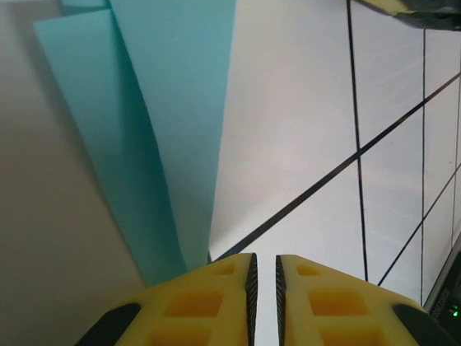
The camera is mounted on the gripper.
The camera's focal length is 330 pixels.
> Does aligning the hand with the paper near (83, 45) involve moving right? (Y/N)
N
